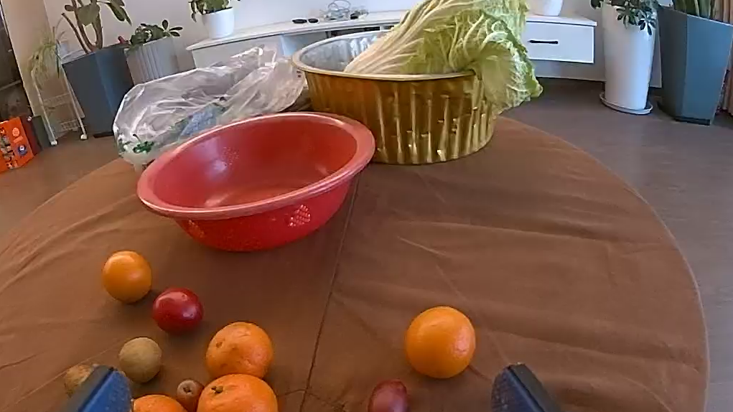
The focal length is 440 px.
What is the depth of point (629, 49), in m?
1.471
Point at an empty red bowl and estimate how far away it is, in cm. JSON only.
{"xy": [256, 176], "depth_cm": 42.5}
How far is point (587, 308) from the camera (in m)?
0.228
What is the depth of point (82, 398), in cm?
8.8
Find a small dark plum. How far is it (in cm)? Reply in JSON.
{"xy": [387, 401], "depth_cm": 19.0}
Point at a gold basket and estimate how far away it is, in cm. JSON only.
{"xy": [401, 119], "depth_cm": 39.0}
